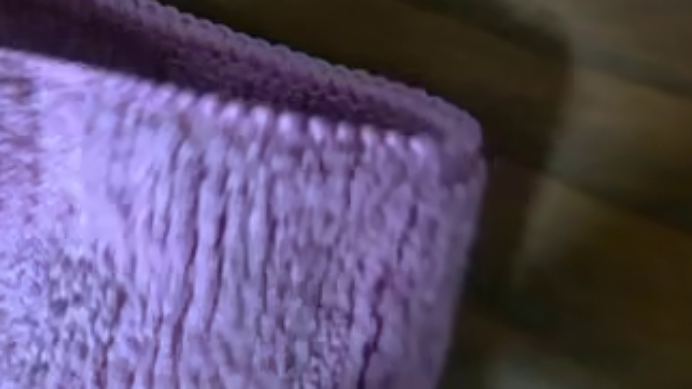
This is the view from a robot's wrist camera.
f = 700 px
Please report the distance between the lens and the spot at (106, 52).
a: 0.06 meters b: 0.10 meters
b
Along the viewing direction, how far away is the spot at (594, 258)?
a: 0.03 meters b: 0.09 meters c: 0.05 meters
b
From this vantage point, how far off is the spot at (439, 198)?
a: 0.05 meters b: 0.09 meters c: 0.03 meters
b
Determine whether the spot at (269, 209) is located at a distance greater than 0.2 meters from the camera.
a: Yes b: No
b
Could you estimate how far the spot at (519, 289) is from the camera?
a: 0.09 meters b: 0.13 meters
a
Range to the spot at (185, 261)?
a: 0.10 meters b: 0.05 meters
a
